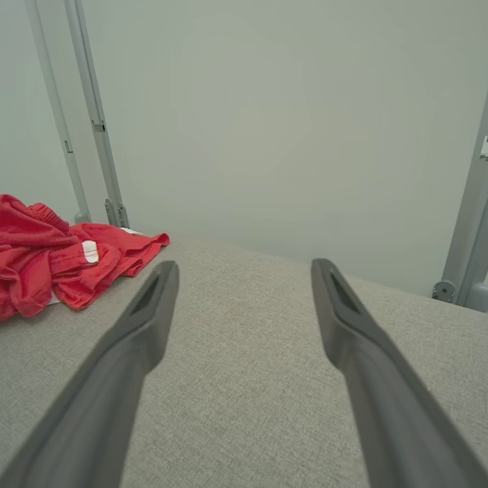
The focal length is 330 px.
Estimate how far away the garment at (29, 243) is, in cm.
38.6
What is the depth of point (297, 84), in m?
0.644
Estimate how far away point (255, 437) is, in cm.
23.1
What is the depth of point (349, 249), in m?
0.713
